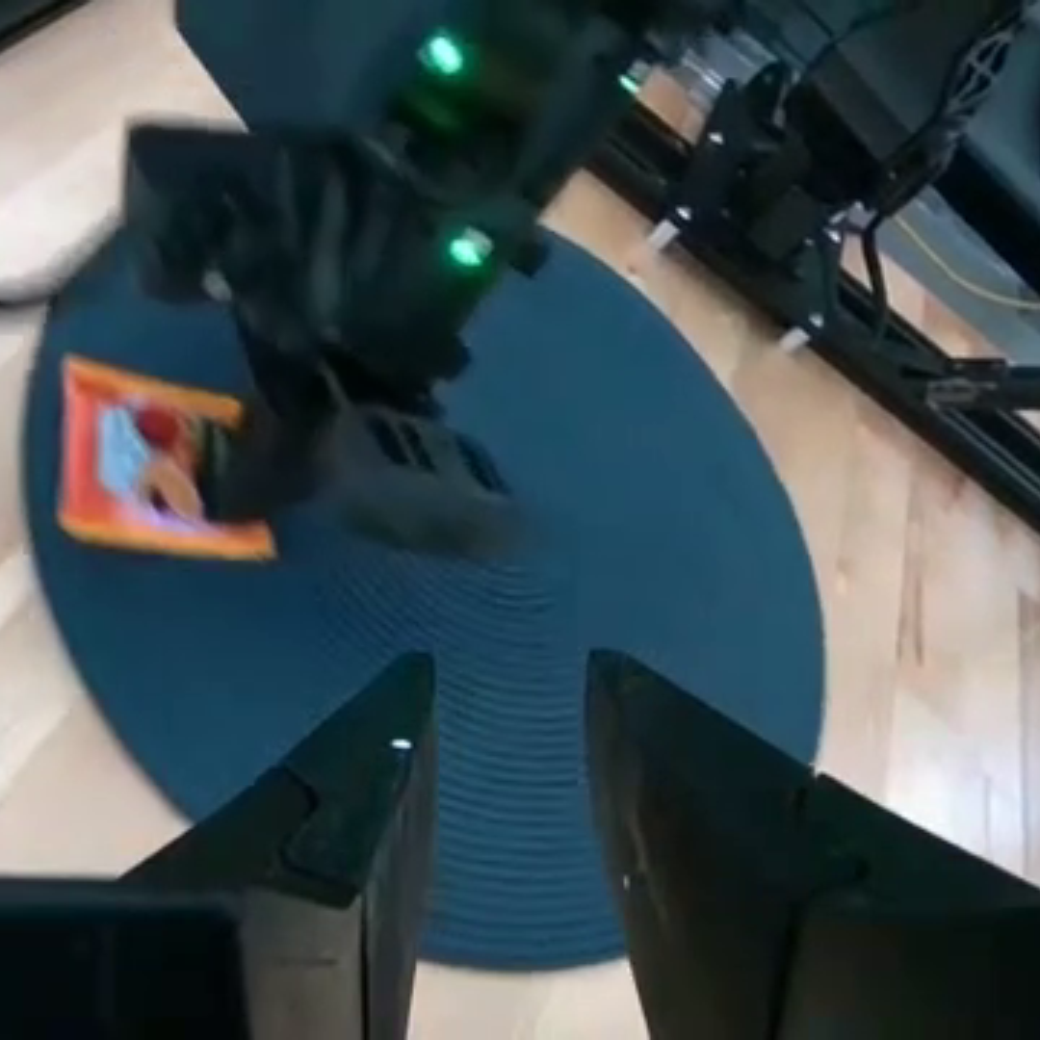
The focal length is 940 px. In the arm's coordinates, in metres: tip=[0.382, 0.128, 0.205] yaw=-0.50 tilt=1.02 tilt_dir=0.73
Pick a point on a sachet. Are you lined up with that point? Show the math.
Sachet: pixel (157, 460)
Where the gripper would land if lowered vertically: (96, 958)
Gap right in the image ≈ -0.010 m (measured in the arm's xy plane; from this camera angle, the point appears right of the landing spot)
Gap up in the image ≈ 0.162 m
Image right, in the arm's axes = (cos(yaw), sin(yaw)) = (cos(-0.50), sin(-0.50)) = (0.878, -0.479)
Image up, in the arm's axes = (-sin(yaw), cos(yaw)) = (0.479, 0.878)
Move = gap right * image right + gap up * image up = -0.010 * (0.878, -0.479) + 0.162 * (0.479, 0.878) = (0.069, 0.147) m
Goal = tip + move = (0.382, 0.128) + (0.069, 0.147) = (0.451, 0.275) m
Distance to move = sqrt(0.069^2 + 0.147^2) = 0.162 m
Lined up (within 0.02 m)? 0.162 >= 0.02, so no
